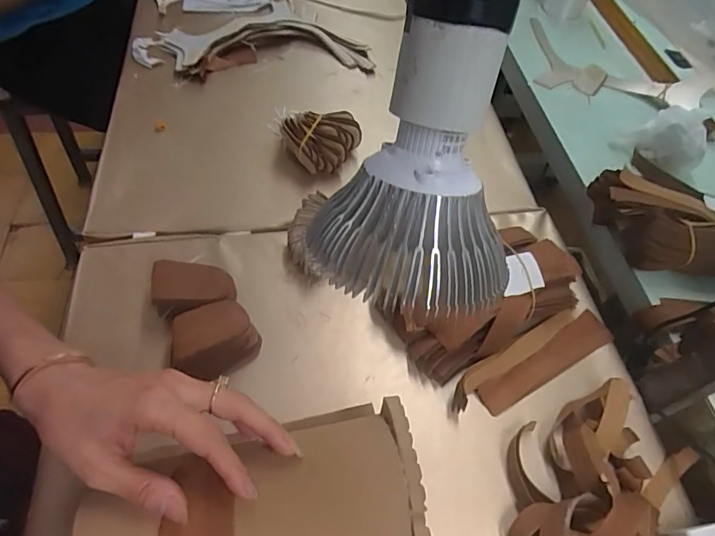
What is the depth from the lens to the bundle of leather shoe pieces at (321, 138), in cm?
60.4
